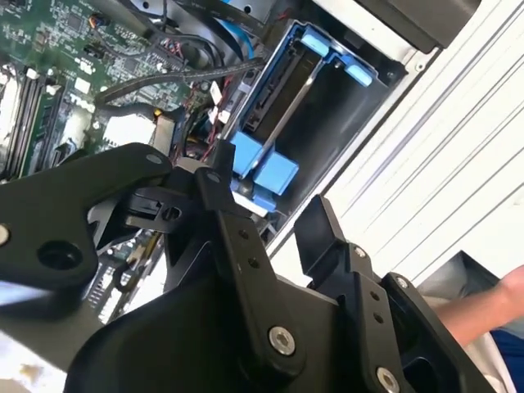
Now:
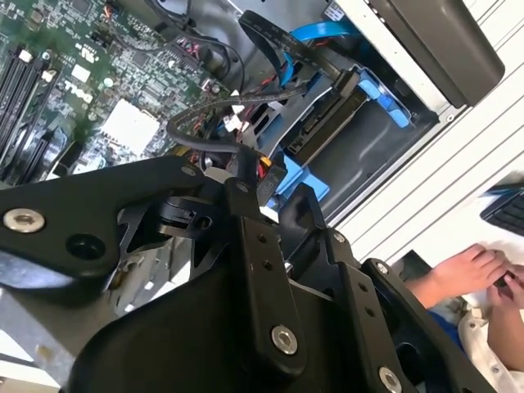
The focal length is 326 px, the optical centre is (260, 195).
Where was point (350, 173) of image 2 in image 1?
[329, 151]
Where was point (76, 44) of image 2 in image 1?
[75, 59]
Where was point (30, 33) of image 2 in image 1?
[37, 54]
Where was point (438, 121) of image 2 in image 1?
[406, 72]
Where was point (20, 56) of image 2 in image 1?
[28, 74]
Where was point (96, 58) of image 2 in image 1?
[93, 69]
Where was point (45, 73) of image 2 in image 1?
[49, 87]
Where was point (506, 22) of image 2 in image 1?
out of view
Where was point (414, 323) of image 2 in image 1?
on the gripper
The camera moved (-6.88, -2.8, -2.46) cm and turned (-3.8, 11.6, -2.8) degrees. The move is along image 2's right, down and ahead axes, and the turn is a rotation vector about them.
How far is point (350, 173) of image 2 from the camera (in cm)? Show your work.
Match in image 1: (329, 151)
Lens distortion: small
Corrected for the turn = (329, 151) rotated by (3.8, -11.6, 2.8) degrees = (265, 132)
Disparity in x = 265 − 350 = -85 px
Pixels from centre = 265 − 260 = 5 px
Depth = (focal length × move right − pixels from centre × move ahead) ÷ disparity = (326 × (-6.88) − 5 × (-2.46)) ÷ (-85) = (-2242.88 − (-12.3)) ÷ (-85) = -2230.58 ÷ (-85) = 26.2 cm
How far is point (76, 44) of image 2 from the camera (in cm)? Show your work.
Match in image 1: (75, 59)
Lens distortion: small
Corrected for the turn = (75, 59) rotated by (3.8, -11.6, 2.8) degrees = (-25, -4)
Disparity in x = -25 − 76 = -101 px
Pixels from centre = -25 − 260 = -285 px
Depth = (focal length × move right − pixels from centre × move ahead) ÷ disparity = (326 × (-6.88) − (-285) × (-2.46)) ÷ (-101) = (-2242.88 − 701.1) ÷ (-101) = -2943.98 ÷ (-101) = 29.1 cm
